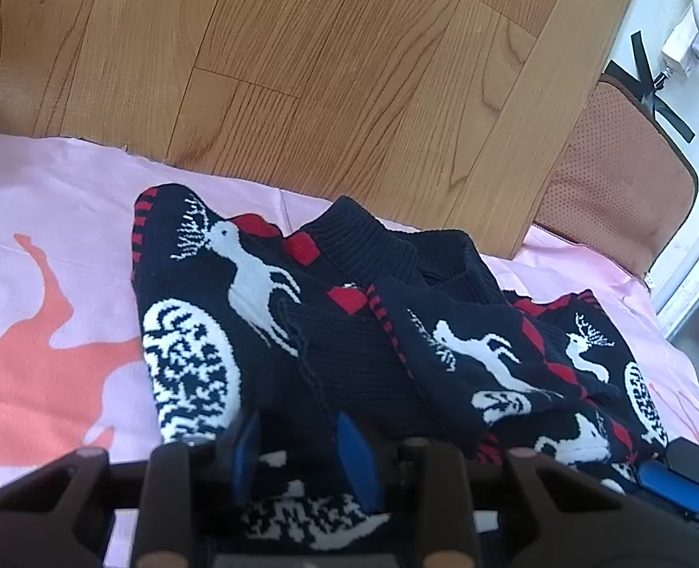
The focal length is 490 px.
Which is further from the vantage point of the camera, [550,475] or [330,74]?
[330,74]

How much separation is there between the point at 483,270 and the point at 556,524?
12.24 inches

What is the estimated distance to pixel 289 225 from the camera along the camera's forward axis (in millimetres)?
363

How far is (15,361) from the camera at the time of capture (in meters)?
0.151

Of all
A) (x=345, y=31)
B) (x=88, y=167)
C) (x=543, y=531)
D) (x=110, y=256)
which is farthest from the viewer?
(x=345, y=31)

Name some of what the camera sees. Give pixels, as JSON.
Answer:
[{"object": "reindeer sweater", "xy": [358, 334]}]

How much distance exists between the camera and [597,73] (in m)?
0.442

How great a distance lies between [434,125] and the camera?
431 mm

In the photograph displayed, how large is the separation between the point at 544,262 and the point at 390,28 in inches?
12.38

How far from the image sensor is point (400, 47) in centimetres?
37.9

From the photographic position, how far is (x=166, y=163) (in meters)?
0.370

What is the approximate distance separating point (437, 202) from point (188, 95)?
25.4 cm

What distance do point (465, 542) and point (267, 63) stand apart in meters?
0.368

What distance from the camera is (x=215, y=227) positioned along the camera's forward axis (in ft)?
0.744

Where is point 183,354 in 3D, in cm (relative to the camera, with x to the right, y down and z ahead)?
(-5.7, 2.4, 16.2)

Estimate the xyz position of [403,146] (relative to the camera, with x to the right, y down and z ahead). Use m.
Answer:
(0.051, -0.124, 0.434)

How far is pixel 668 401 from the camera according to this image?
438 millimetres

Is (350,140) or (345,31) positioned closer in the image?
(345,31)
